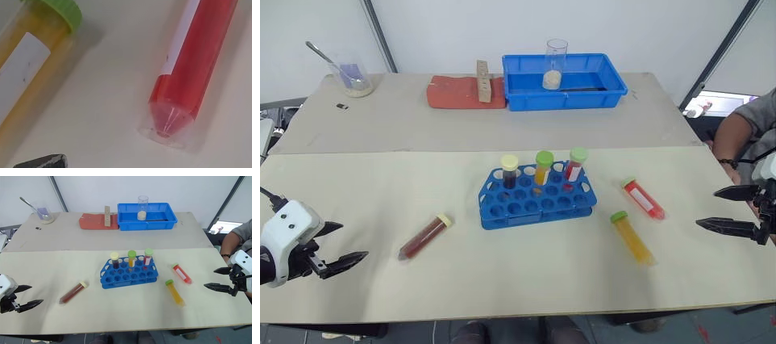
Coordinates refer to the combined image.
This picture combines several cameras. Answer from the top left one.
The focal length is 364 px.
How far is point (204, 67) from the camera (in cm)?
21.2
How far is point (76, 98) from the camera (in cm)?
20.9
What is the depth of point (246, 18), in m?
0.23
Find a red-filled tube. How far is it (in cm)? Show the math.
Position in the image: (194, 44)
Endpoints: (174, 35), (219, 52)
Apparent span = √((219 − 174)² + (52 − 35)²) = 48 px
Actual span ≈ 3.0 cm
Depth = focal length × actual span / apparent span = 364 × 3.0 / 48 = 22.8 cm
